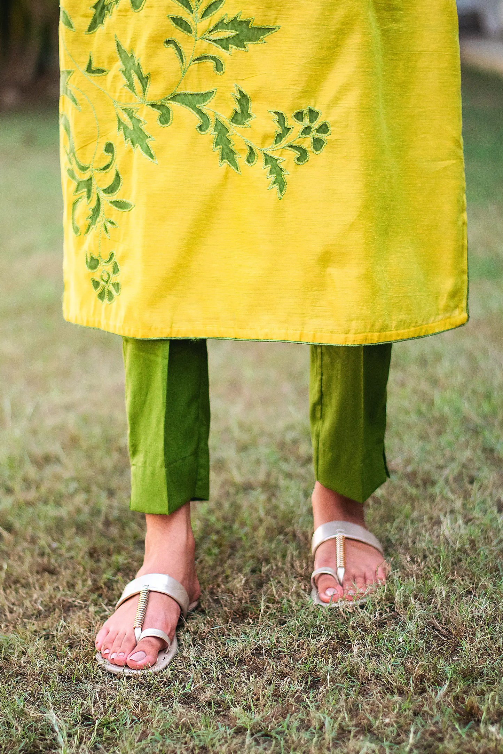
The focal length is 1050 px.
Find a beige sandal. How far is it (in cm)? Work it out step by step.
Pixel: (139, 618)
Edge pixels: (133, 675), (164, 575)
Size in the image = sqrt((164 - 133)^2 + (675 - 575)^2) = 105 px
True size: about 14.7 cm
Depth = focal length * true size / size in the image = 1050 * 14.7 / 105 = 147.0 cm
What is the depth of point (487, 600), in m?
1.483
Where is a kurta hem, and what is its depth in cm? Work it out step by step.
Pixel: (268, 332)
Edge pixels: (66, 320), (464, 322)
Size in the image = sqrt((464 - 66)^2 + (322 - 320)^2) = 398 px
True size: about 53.3 cm
Depth = focal length * true size / size in the image = 1050 * 53.3 / 398 = 140.6 cm
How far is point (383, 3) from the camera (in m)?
1.359
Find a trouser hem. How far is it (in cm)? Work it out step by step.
Pixel: (170, 485)
Edge pixels: (130, 498), (209, 471)
Size in the image = sqrt((209 - 130)^2 + (498 - 471)^2) = 83 px
True size: about 11.7 cm
Depth = focal length * true size / size in the image = 1050 * 11.7 / 83 = 148.0 cm
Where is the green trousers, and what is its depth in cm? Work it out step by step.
Pixel: (188, 419)
Edge pixels: (127, 421), (385, 415)
Size in the image = sqrt((385 - 127)^2 + (421 - 415)^2) = 258 px
True size: about 37.2 cm
Depth = focal length * true size / size in the image = 1050 * 37.2 / 258 = 151.4 cm
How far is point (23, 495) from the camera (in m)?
1.908
